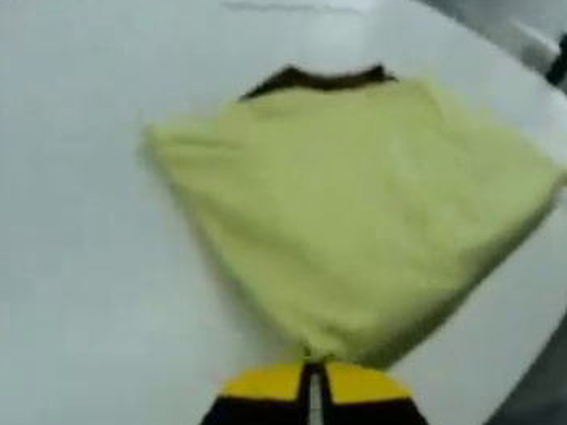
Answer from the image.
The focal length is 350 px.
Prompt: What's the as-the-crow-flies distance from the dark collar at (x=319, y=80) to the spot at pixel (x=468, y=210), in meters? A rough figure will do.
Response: 0.17 meters

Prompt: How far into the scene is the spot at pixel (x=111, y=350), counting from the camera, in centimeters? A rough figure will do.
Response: 14 centimeters

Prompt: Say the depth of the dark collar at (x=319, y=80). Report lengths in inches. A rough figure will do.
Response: 12 inches

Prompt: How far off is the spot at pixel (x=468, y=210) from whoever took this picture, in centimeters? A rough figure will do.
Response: 22 centimeters

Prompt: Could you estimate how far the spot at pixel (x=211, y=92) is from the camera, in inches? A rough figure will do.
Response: 12 inches

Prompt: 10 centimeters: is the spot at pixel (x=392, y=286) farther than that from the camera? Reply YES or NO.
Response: YES

